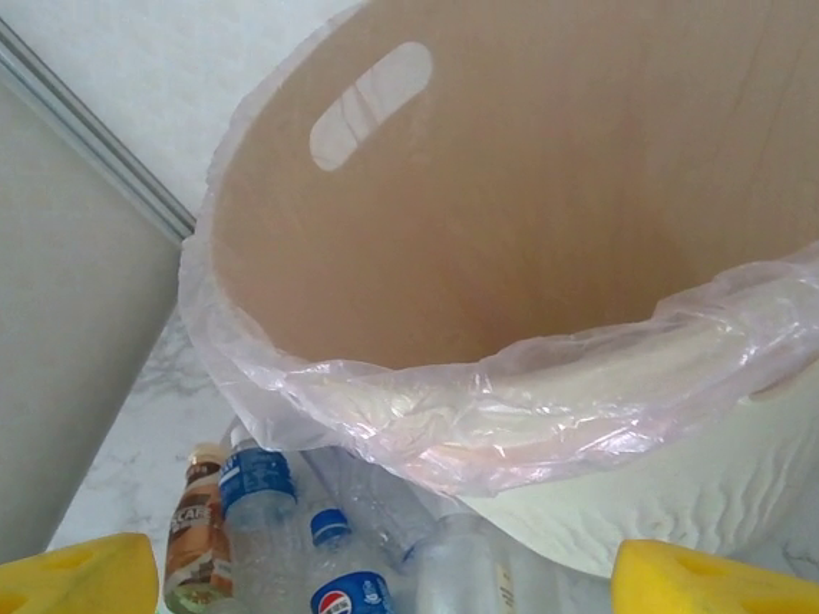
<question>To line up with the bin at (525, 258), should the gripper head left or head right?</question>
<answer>Right</answer>
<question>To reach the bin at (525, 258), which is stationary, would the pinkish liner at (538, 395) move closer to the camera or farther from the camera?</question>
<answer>Farther</answer>
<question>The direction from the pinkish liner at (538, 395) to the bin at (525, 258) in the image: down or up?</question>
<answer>Up</answer>
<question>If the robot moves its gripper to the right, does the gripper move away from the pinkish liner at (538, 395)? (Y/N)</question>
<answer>N</answer>
